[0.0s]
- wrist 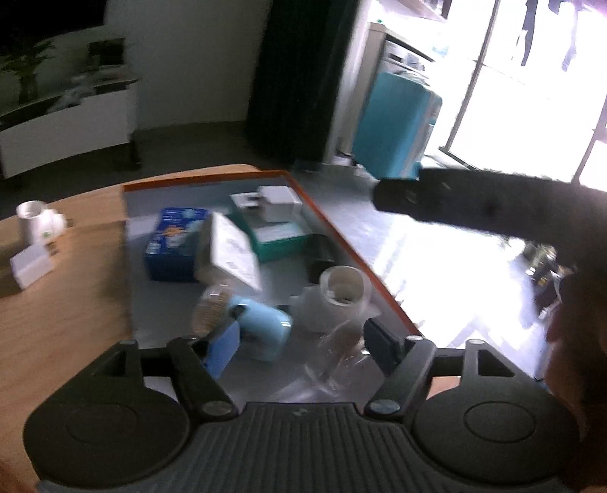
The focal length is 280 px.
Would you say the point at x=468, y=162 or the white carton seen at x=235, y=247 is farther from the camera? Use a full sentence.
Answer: Checking the point at x=468, y=162 against the white carton seen at x=235, y=247, the farther from the camera turns out to be the point at x=468, y=162.
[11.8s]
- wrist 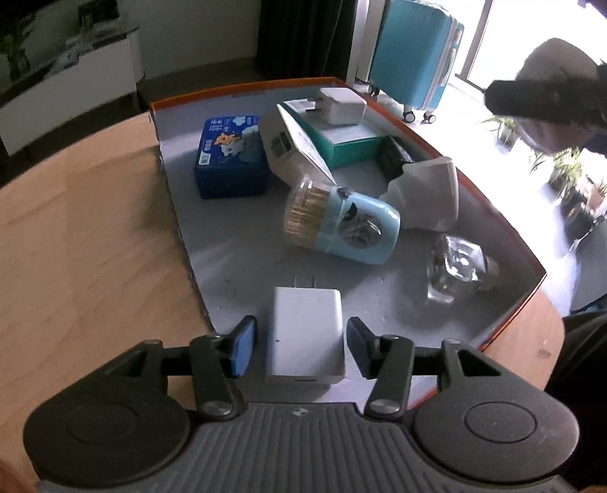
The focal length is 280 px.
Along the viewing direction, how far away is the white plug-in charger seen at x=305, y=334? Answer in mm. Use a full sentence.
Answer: The white plug-in charger seen at x=305, y=334 is at a depth of 126 millimetres.
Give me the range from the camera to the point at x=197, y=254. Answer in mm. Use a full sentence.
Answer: The range from the camera to the point at x=197, y=254 is 174 millimetres.
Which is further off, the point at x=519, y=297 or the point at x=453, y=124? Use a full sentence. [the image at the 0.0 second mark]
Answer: Of the point at x=519, y=297 and the point at x=453, y=124, the camera is farther from the point at x=453, y=124.
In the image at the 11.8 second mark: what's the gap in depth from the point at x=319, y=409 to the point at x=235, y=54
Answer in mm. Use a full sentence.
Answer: Along the optical axis, the point at x=235, y=54 lies beyond the point at x=319, y=409 by 1258 millimetres.
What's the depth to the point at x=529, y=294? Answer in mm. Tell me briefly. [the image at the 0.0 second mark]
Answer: The depth of the point at x=529, y=294 is 1178 millimetres.
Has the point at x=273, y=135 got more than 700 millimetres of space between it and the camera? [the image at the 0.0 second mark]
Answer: Yes.
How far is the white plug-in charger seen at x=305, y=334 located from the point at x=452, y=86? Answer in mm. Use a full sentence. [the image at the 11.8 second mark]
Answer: The distance separating the white plug-in charger seen at x=305, y=334 and the point at x=452, y=86 is roughly 2625 millimetres.
